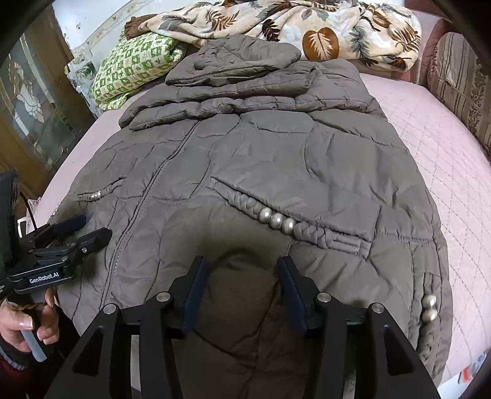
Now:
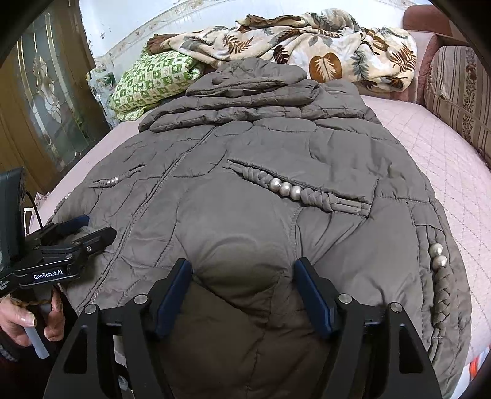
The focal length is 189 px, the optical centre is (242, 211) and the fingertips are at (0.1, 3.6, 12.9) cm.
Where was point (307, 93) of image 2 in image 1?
[302, 81]
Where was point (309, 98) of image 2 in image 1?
[305, 87]
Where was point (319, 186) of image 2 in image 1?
[316, 218]
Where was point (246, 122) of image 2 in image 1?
[232, 116]
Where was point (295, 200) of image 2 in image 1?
[287, 234]
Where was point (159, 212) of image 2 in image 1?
[141, 249]
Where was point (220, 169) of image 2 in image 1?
[204, 190]
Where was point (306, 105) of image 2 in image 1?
[301, 95]
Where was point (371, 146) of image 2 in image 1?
[376, 159]
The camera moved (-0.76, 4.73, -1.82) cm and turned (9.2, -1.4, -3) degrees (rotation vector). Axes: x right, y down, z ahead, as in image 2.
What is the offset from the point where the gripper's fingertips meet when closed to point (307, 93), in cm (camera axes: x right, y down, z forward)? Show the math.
Same point in image 1: (302, 81)
Lens distortion: significant, but it mostly cancels in the depth
Corrected for the turn = (302, 81) rotated by (-9.2, 1.4, 3) degrees = (307, 124)
Disparity in y = 124 − 93 = 31 px
Pixels from centre = 124 − 211 = -87 px
Depth = (focal length × move down − pixels from centre × move ahead) / disparity = (189 × 4.73 − (-87) × (-1.82)) / 31 = (893.97 − 158.34) / 31 = 735.63 / 31 = 23.7 cm
Right of the camera ≈ 10.0 cm
Down from the camera ≈ -18.1 cm
From the fingertips = (right, down, depth) − fingertips = (10.0, -18.1, 23.7) − (0.1, 3.6, 12.9) = (9.9, -21.7, 10.8) cm
Between the fingers? no
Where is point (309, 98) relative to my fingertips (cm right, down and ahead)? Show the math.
Same point in image 1: (305, 87)
Lens distortion: significant, but it mostly cancels in the depth
Corrected for the turn = (305, 87) rotated by (-9.2, 1.4, 3) degrees = (310, 129)
Disparity in y = 129 − 98 = 31 px
Pixels from centre = 129 − 211 = -82 px
Depth = (focal length × move down − pixels from centre × move ahead) / disparity = (189 × 4.73 − (-82) × (-1.82)) / 31 = (893.97 − 149.24) / 31 = 744.73 / 31 = 24.0 cm
Right of the camera ≈ 10.4 cm
Down from the camera ≈ -17.5 cm
From the fingertips = (right, down, depth) − fingertips = (10.4, -17.5, 24.0) − (0.1, 3.6, 12.9) = (10.3, -21.1, 11.1) cm
Between the fingers? no
